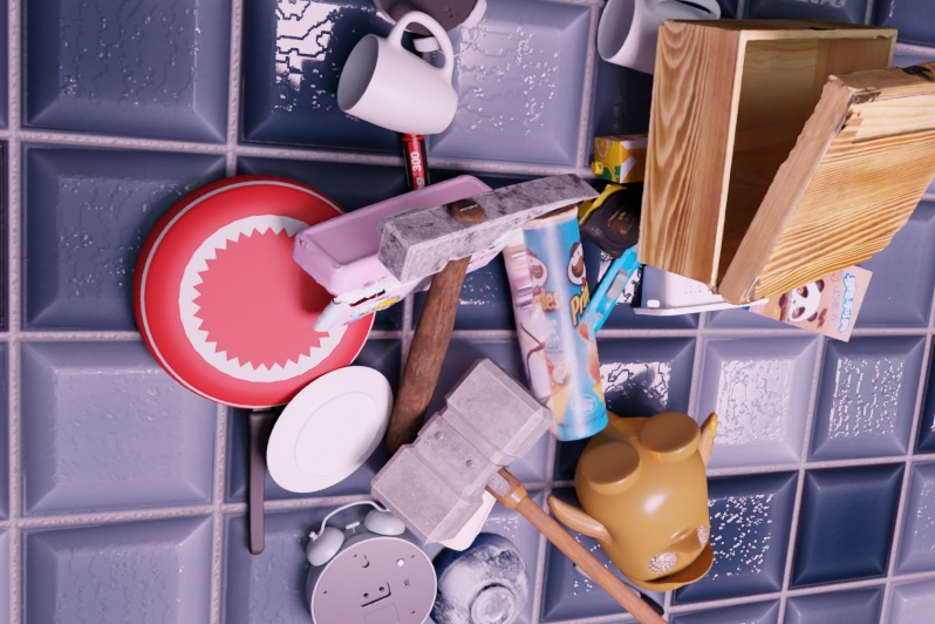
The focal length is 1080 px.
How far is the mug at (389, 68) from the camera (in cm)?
95.0
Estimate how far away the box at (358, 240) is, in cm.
95.9
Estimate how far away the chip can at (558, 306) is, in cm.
106.4
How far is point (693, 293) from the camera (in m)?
1.109
